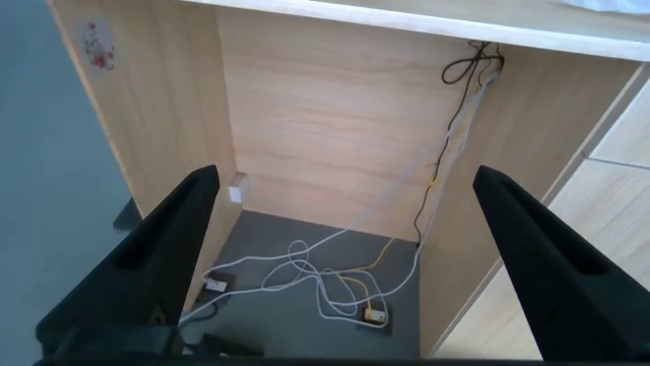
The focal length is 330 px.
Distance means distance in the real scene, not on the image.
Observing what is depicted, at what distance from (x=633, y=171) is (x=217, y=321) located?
1.099 metres

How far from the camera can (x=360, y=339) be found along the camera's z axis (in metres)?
1.058

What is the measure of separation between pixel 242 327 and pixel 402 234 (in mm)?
675

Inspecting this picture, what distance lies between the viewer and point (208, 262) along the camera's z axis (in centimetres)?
116.5

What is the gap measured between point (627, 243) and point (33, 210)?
1.892 metres

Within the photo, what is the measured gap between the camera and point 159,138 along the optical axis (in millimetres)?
743

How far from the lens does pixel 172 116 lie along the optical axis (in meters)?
0.767

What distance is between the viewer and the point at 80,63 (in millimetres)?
515

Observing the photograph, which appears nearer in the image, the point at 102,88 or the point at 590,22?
the point at 590,22

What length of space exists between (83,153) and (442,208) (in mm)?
1570

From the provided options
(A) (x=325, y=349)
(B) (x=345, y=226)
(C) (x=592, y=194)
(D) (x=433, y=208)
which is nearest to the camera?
(C) (x=592, y=194)

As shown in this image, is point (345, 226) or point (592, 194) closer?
point (592, 194)

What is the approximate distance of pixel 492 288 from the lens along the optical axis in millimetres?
678

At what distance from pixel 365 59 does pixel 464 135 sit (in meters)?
0.357

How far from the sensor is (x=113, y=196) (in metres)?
1.423

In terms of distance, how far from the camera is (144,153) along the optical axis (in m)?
0.699

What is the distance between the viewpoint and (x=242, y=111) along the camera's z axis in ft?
3.446

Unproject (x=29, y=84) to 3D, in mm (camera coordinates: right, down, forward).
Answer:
(-1507, -523, 1676)

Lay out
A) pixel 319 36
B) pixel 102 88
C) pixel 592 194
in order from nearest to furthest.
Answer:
pixel 592 194, pixel 102 88, pixel 319 36

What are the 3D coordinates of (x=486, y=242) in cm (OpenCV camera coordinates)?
(34.3, 11.6, 71.2)

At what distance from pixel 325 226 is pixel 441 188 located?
46.8cm

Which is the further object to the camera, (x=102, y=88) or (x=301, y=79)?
(x=301, y=79)

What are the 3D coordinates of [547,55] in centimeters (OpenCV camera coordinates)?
(40.1, -24.0, 60.2)
